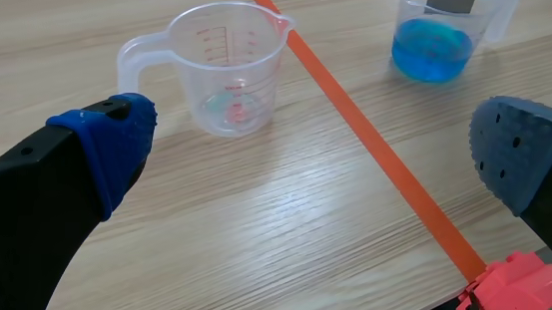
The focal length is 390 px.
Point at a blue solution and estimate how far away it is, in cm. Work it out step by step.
Pixel: (430, 50)
Edge pixels: (393, 42), (467, 60)
Span in the image = √((467 − 393)² + (60 − 42)²) = 76 px
True span ≈ 7.2 cm
Depth = focal length × true span ÷ span in the image = 390 × 7.2 ÷ 76 = 36.9 cm
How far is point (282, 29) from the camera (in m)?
0.31
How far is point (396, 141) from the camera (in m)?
0.34
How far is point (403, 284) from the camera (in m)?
0.25
